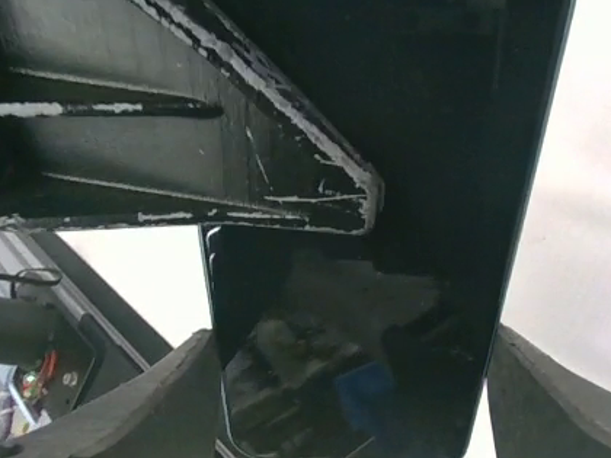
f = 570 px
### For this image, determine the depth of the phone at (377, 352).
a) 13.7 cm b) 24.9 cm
a) 13.7 cm

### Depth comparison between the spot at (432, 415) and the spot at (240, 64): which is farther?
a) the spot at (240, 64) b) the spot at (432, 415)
b) the spot at (432, 415)

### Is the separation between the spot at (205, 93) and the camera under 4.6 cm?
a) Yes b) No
b) No

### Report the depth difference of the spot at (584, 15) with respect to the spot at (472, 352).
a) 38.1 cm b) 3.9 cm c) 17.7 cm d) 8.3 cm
c) 17.7 cm

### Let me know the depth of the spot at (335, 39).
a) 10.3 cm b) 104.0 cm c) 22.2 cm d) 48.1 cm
a) 10.3 cm

